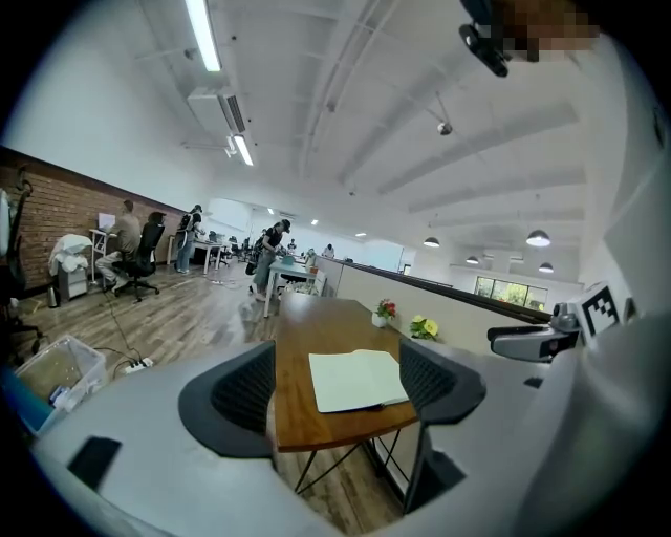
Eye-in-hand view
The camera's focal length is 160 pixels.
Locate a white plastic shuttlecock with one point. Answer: not visible
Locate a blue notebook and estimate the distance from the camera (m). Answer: not in the image
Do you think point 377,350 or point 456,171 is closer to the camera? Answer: point 377,350
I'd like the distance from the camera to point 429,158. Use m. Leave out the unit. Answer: 2.83
